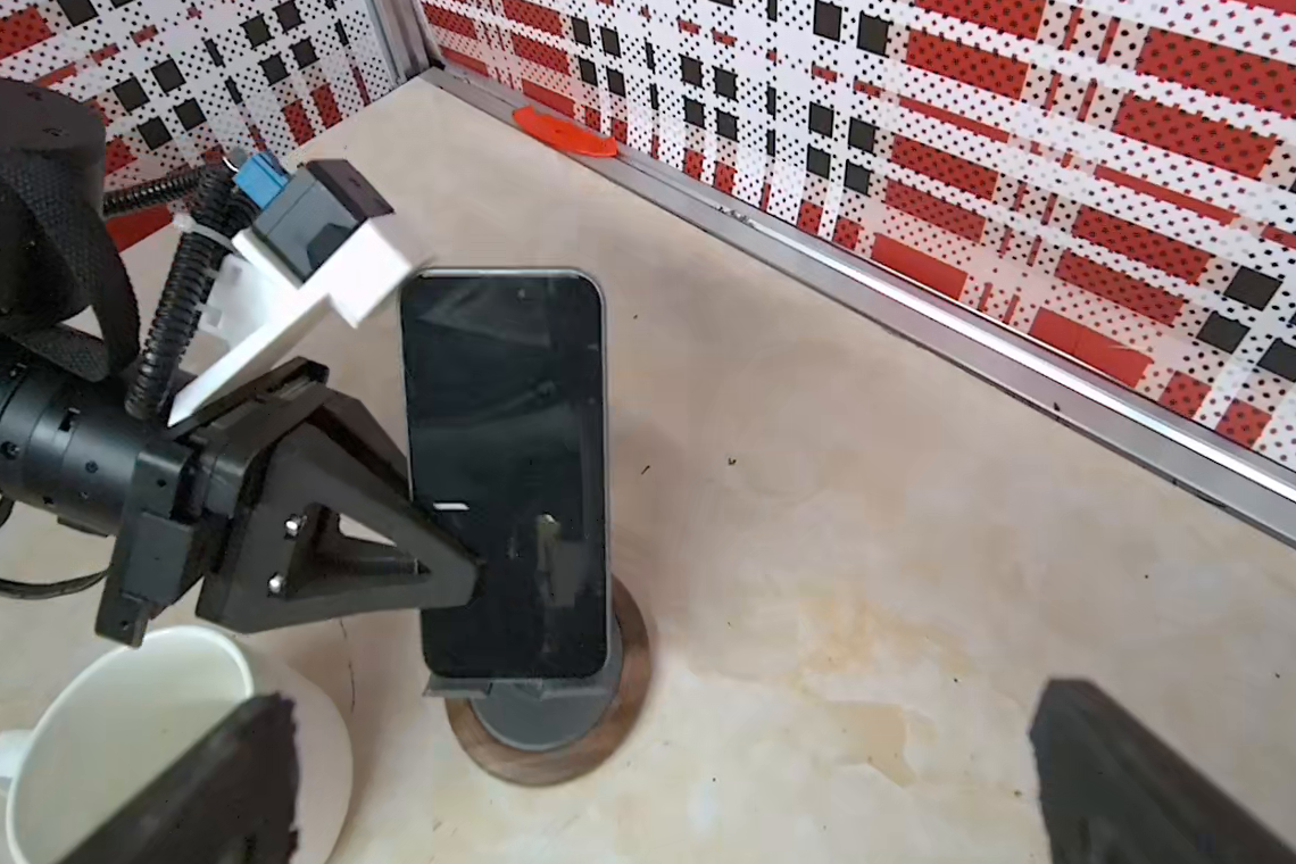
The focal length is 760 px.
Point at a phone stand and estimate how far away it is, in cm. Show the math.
Position in the image: (541, 733)
Edges: (465, 749), (649, 649)
Apparent size = √((649 − 465)² + (749 − 649)²) = 209 px
Physical size ≈ 8.9 cm
Depth = focal length × physical size ÷ apparent size = 760 × 8.9 ÷ 209 = 32.4 cm
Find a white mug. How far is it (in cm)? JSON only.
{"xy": [155, 695], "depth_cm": 30.0}
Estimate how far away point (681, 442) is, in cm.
43.5
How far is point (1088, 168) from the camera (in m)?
0.411
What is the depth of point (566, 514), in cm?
28.2
